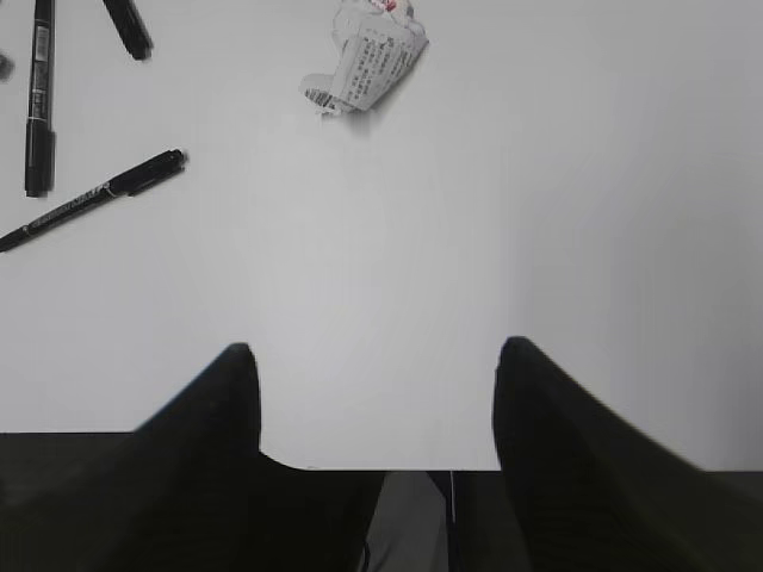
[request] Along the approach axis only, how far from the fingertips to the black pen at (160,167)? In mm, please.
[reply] 250 mm.
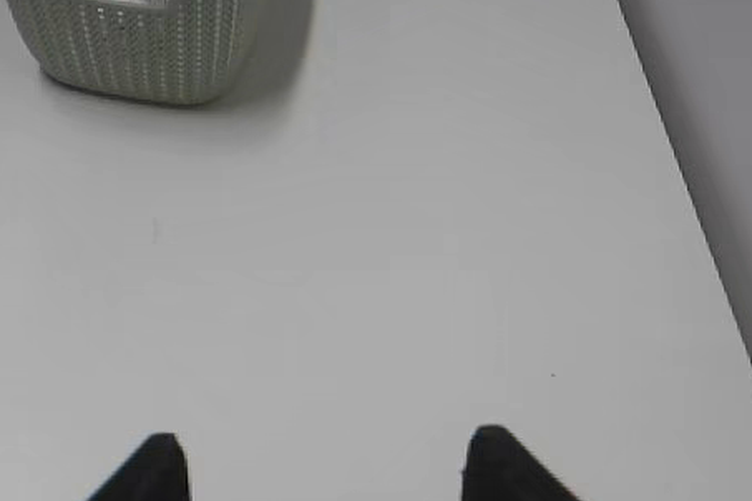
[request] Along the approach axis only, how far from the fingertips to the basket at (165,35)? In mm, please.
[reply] 375 mm.
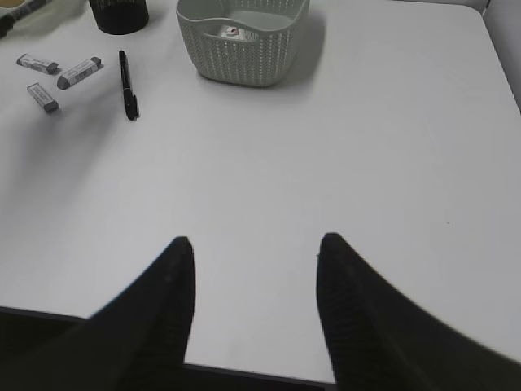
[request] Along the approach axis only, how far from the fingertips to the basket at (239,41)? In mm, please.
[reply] 382 mm.
